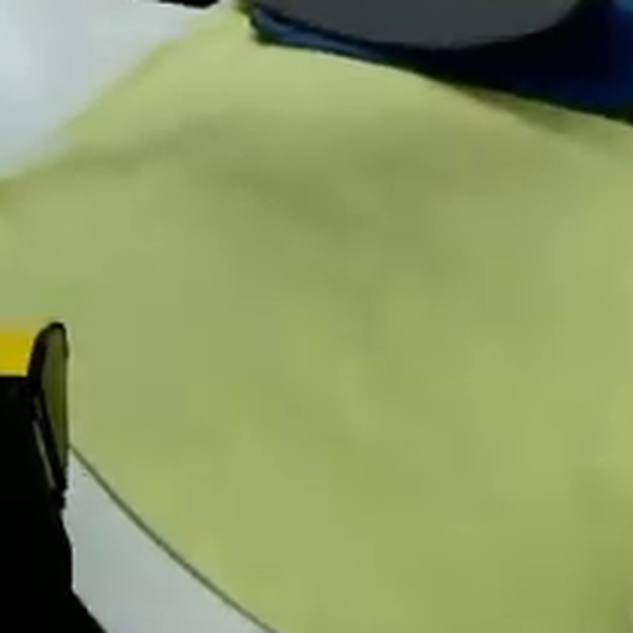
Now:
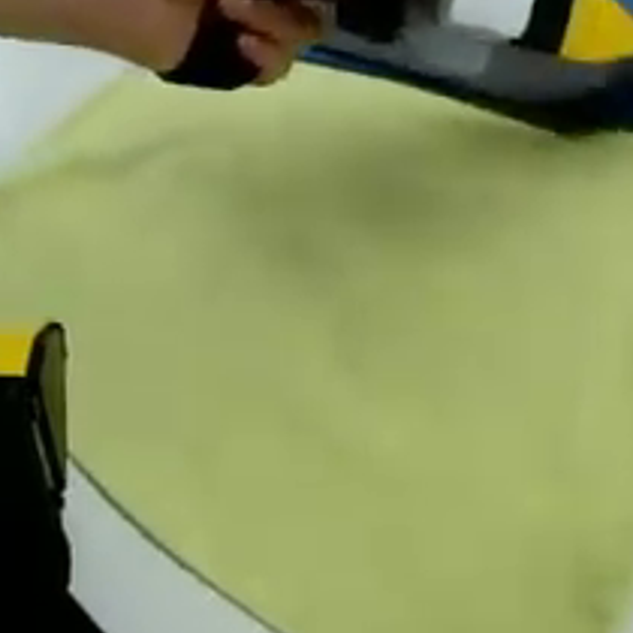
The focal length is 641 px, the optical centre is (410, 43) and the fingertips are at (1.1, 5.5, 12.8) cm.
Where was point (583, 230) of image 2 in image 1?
[617, 230]
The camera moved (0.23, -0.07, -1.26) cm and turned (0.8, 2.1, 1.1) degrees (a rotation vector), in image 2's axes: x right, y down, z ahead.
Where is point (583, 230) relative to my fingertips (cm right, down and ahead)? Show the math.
Same point in image 1: (617, 230)
Lens distortion: too large to triangulate
Depth by eye ~ 22.3 cm
Right of the camera ~ 6.3 cm
Down from the camera ~ 6.9 cm
Offset = (right, down, depth) - fingertips = (6.3, 6.9, 22.3) - (1.1, 5.5, 12.8) = (5.2, 1.4, 9.5) cm
Between the fingers? no
